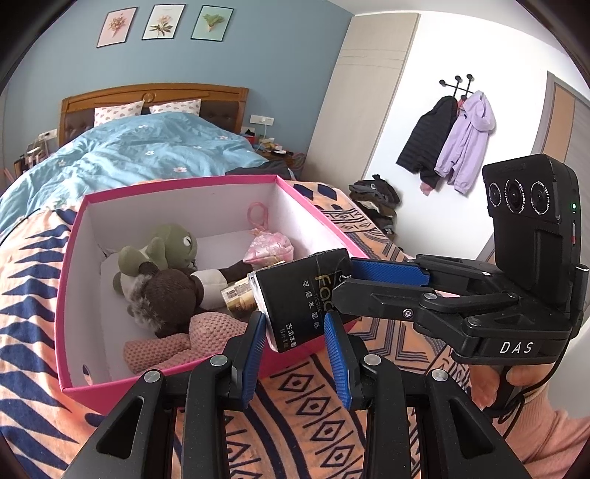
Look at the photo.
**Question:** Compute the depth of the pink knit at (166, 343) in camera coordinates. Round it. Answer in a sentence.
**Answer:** The pink knit at (166, 343) sits 0.17m from the camera.

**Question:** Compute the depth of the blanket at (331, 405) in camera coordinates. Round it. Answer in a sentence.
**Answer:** The blanket at (331, 405) sits 0.21m from the camera.

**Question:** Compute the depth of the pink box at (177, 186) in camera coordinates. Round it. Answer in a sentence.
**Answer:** The pink box at (177, 186) sits 0.26m from the camera.

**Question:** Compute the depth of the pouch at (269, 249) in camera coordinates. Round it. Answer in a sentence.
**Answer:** The pouch at (269, 249) sits 0.29m from the camera.

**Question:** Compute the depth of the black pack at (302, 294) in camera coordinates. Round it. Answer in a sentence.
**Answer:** The black pack at (302, 294) sits 0.13m from the camera.

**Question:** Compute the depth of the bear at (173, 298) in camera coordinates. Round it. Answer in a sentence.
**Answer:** The bear at (173, 298) sits 0.18m from the camera.

